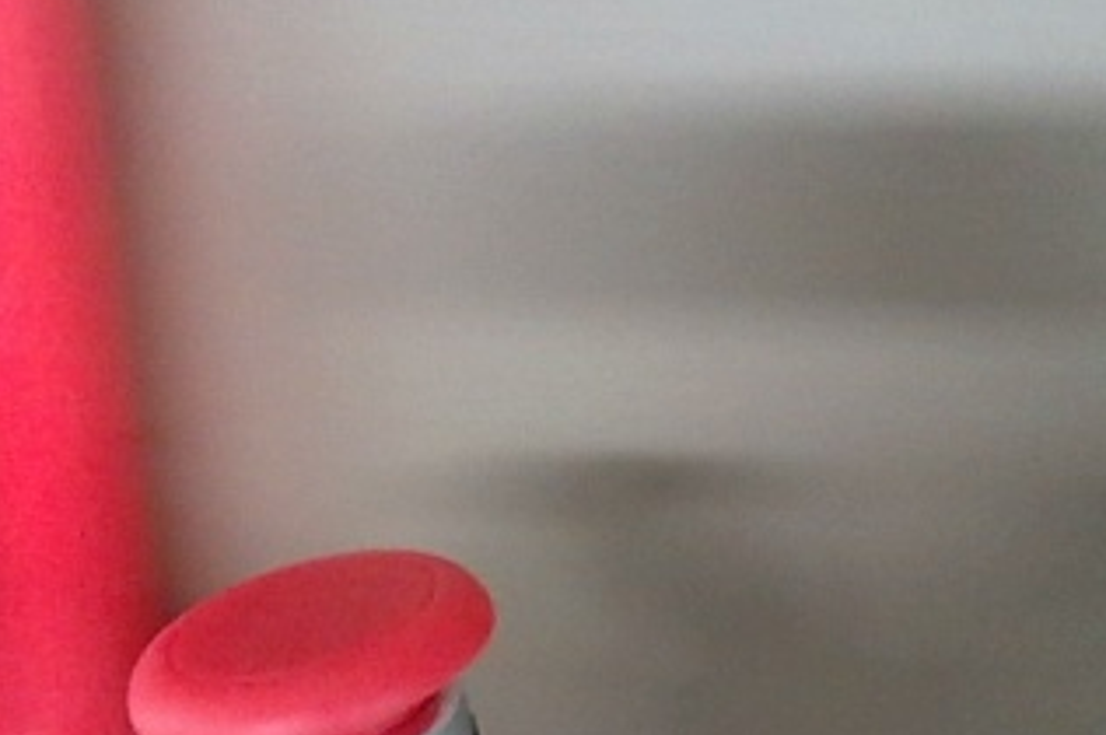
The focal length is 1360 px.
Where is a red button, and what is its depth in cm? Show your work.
Location: (316, 659)
Opposite edges: (131, 688), (488, 637)
Size in pixels = sqrt((488 - 131)^2 + (688 - 637)^2) = 361 px
Real size: about 3.9 cm
Depth = focal length * real size / size in pixels = 1360 * 3.9 / 361 = 14.7 cm
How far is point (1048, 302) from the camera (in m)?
0.205
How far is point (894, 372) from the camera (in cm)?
21.4
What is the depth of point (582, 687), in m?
0.248
